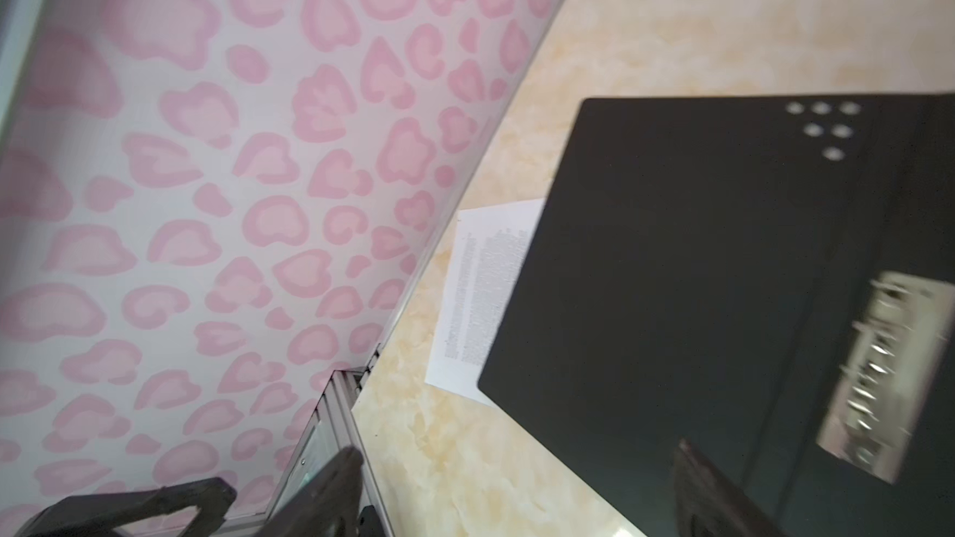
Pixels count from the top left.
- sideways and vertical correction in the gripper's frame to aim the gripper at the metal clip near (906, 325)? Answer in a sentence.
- The sideways and vertical offset from the gripper's axis to the metal clip near (906, 325) is 21.2 centimeters to the right and 3.1 centimeters down.
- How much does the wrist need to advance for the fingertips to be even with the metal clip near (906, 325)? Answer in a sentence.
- Projected onto the approach axis, the distance from the fingertips to the metal clip comes to 9.5 centimeters.
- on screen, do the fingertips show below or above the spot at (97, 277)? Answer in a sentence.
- In the image, the fingertips are below the spot at (97, 277).
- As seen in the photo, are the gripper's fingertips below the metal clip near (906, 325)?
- Yes.
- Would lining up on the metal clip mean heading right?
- Yes.
